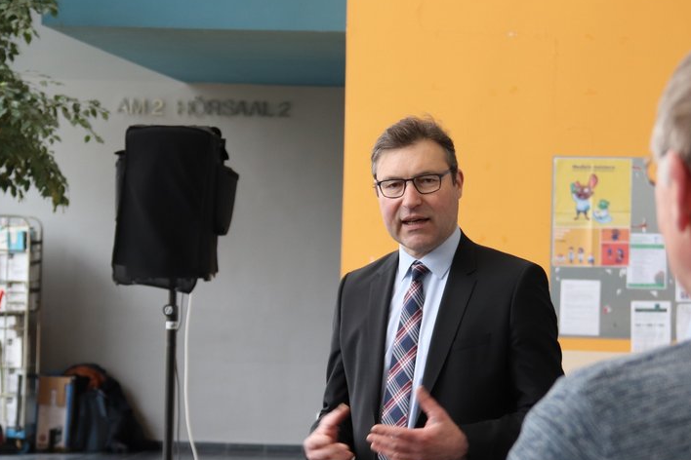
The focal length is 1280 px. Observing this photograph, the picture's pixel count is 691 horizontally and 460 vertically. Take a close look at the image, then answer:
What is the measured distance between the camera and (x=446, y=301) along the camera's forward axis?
113 inches

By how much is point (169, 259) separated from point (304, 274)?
19.4 ft

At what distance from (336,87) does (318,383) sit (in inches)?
103

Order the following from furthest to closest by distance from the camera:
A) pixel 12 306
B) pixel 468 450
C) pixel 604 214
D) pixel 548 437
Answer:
pixel 12 306
pixel 604 214
pixel 468 450
pixel 548 437

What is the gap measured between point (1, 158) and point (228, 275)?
10.4 feet

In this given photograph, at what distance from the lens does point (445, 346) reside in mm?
2809

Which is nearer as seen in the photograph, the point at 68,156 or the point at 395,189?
the point at 395,189

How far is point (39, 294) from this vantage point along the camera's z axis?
1139 centimetres

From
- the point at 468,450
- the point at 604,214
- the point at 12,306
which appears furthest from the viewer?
the point at 12,306

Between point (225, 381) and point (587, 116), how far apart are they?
5.97 meters

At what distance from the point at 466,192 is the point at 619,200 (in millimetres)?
721

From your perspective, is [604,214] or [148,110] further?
[148,110]

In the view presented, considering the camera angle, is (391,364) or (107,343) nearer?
(391,364)

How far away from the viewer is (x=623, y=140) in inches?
238

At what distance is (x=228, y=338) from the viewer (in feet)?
37.1

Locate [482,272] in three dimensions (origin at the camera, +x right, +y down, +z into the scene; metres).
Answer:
(0.31, 0.10, 2.90)

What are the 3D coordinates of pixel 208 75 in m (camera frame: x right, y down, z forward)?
(-1.16, -1.31, 10.84)

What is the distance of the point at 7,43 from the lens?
28.4 feet

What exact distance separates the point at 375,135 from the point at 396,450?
3.97 m

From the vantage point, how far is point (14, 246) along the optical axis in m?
10.8

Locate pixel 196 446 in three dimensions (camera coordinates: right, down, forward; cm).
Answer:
(-134, 196, 1154)

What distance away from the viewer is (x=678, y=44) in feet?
19.8

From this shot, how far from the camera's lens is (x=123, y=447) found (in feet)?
35.8
